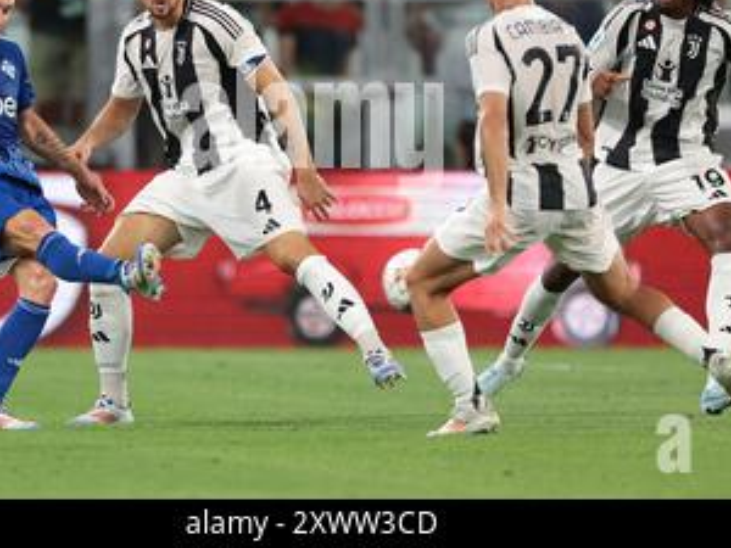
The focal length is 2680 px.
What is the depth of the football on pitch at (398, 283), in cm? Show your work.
Endpoints: (409, 247), (397, 310)
Actual size: about 27.0 cm
Size in the image = sqrt((409 - 397)^2 + (310 - 247)^2) = 64 px
Depth = focal length * actual size / size in the image = 2680 * 27.0 / 64 = 1130.6 cm
